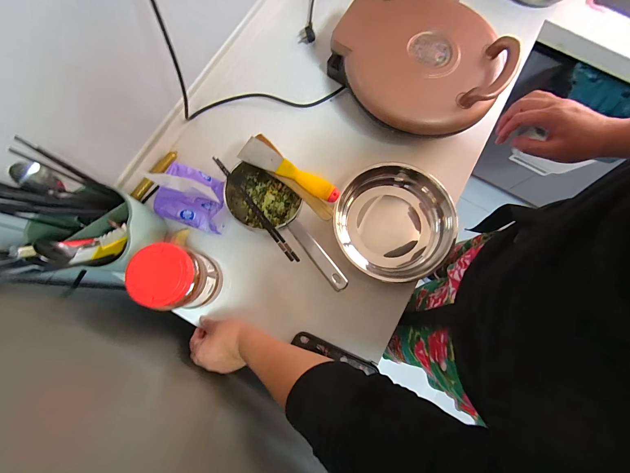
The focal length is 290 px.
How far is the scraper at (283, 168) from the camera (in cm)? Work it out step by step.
Endpoints: (244, 145), (339, 193)
Physical span ≈ 18.9 cm
Apparent span = √((339 - 244)² + (193 - 145)²) = 106 px
Depth = focal length · physical span / apparent span = 290 · 18.9 / 106 = 51.7 cm
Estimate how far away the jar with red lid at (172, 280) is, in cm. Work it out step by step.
Endpoints: (124, 276), (221, 276)
Physical span ≈ 15.9 cm
Apparent span = 221 - 124 = 97 px
Depth = focal length · physical span / apparent span = 290 · 15.9 / 97 = 47.5 cm
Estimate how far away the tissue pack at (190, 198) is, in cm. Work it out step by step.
Endpoints: (146, 176), (223, 203)
Physical span ≈ 15.3 cm
Apparent span = √((223 - 146)² + (203 - 176)²) = 82 px
Depth = focal length · physical span / apparent span = 290 · 15.3 / 82 = 54.1 cm
